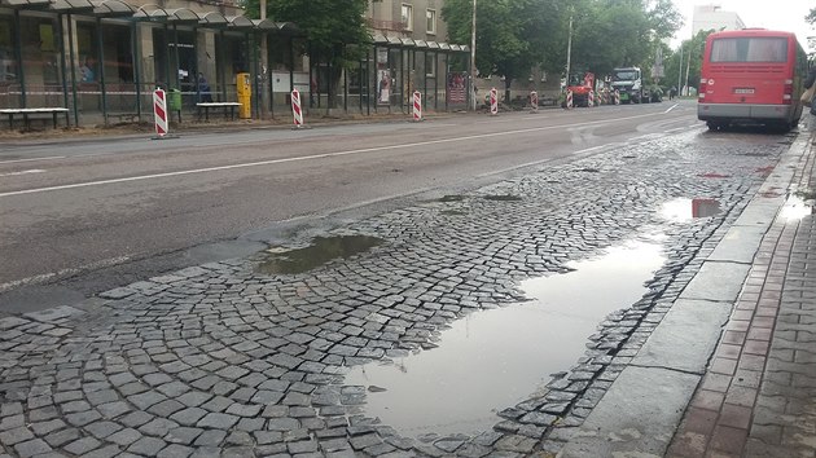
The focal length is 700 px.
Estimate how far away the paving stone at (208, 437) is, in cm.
308.8
